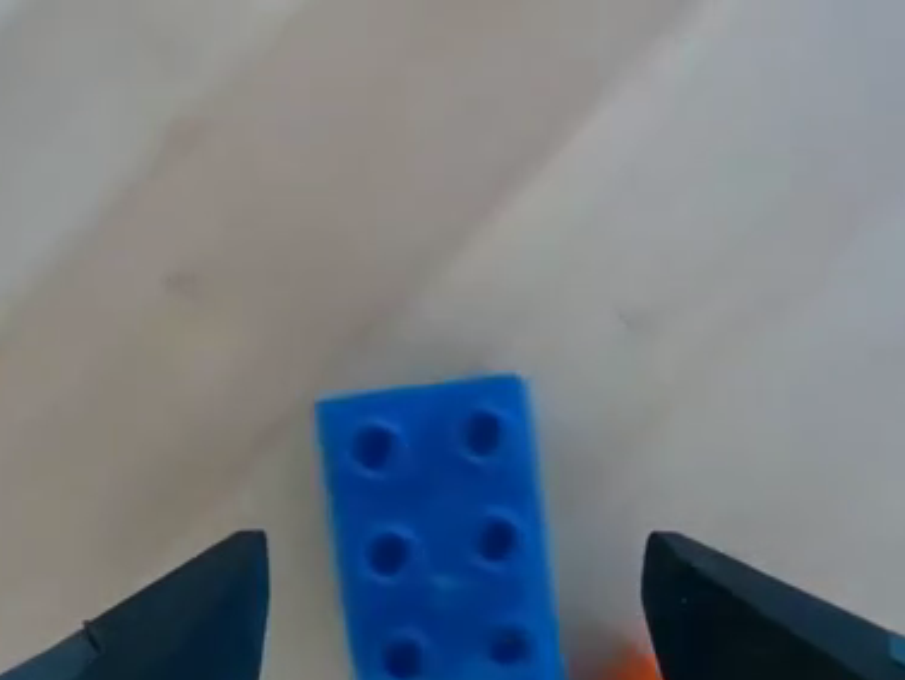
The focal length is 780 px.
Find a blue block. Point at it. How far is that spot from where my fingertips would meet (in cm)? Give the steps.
Where the fingertips would meet: at (447, 575), depth ≈ 11.0 cm
Blue block: at (445, 577), depth ≈ 11.4 cm
Ahead = object depth - fingertip depth = 11.4 - 11.0 = 0.4 cm
Right of the fingertips ≈ 0.0 cm
Down from the fingertips ≈ 0.1 cm
Total distance = √(ahead² + right² + down²) = √(0.4² + 0.0² + 0.1²) = 0.4 cm
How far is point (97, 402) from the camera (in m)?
0.134
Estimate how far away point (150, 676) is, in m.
0.067
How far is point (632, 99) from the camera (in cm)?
13.2
